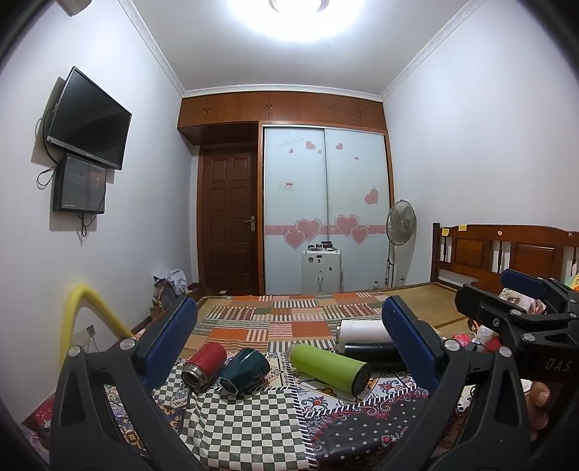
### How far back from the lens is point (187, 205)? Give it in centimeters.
approximately 274.8 centimeters

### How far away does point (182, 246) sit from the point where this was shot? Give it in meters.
approximately 2.604 meters

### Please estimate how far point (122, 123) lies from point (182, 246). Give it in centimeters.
approximately 180.7 centimeters

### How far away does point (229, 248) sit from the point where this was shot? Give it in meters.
approximately 2.947 meters

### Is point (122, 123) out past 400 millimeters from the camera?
yes

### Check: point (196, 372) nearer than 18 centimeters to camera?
no

